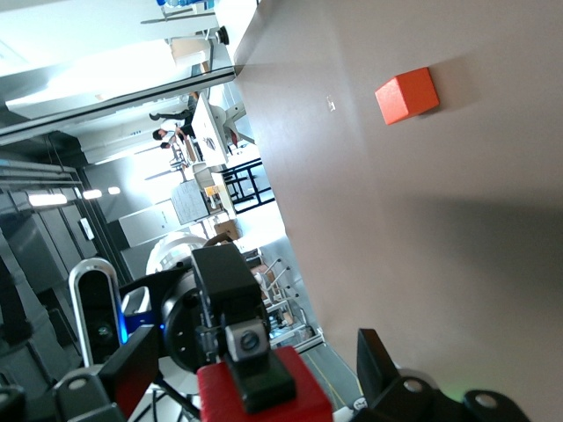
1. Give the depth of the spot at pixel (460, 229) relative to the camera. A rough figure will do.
462 mm
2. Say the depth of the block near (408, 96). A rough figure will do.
406 mm
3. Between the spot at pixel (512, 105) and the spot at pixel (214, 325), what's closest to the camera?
The spot at pixel (214, 325)
